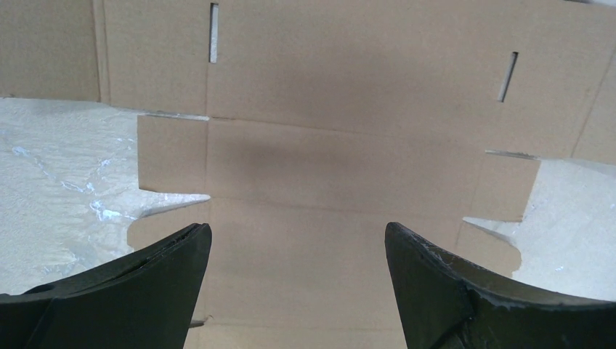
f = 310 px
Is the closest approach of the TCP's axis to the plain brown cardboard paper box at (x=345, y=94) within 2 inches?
yes
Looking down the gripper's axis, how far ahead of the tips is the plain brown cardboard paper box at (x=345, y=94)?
approximately 8.0 centimetres
